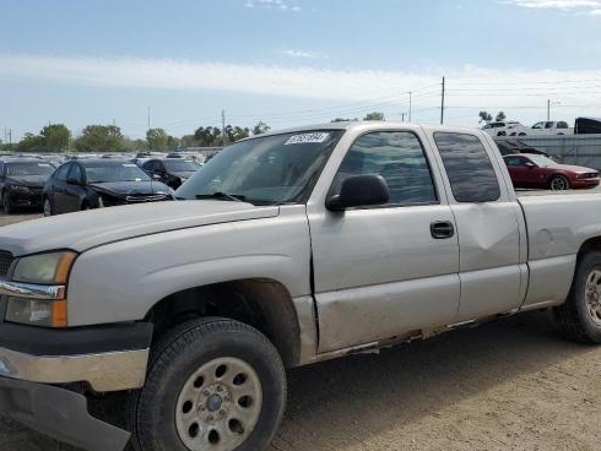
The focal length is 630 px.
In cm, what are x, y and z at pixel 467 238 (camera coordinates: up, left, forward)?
(-9, -114, 431)

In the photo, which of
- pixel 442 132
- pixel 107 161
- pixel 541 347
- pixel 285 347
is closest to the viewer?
pixel 285 347

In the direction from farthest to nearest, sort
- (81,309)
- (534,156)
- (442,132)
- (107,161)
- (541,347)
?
(534,156), (107,161), (541,347), (442,132), (81,309)

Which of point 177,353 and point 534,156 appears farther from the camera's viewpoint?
point 534,156

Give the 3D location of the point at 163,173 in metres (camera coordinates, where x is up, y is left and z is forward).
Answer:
(1.68, 4.40, 20.29)

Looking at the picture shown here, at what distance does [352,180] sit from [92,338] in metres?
1.60

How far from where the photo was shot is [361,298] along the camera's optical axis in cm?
372

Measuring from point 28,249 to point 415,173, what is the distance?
247 centimetres

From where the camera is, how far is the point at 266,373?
10.9ft

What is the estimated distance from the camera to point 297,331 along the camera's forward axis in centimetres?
354

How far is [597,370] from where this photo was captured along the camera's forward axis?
482cm

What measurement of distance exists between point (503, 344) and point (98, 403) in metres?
3.38

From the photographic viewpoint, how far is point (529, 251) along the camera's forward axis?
4.77m

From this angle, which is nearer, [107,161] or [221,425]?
[221,425]

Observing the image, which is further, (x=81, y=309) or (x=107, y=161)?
(x=107, y=161)

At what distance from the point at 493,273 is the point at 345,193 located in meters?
1.53

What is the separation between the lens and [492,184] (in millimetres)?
4684

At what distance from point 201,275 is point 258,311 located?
60 cm

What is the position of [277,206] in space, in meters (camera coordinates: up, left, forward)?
(0.11, 0.13, 3.57)

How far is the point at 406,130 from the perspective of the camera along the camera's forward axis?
4390 millimetres

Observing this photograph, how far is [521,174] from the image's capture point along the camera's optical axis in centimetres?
2430

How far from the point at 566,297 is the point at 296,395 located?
2.41m

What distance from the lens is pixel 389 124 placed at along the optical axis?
14.1 feet
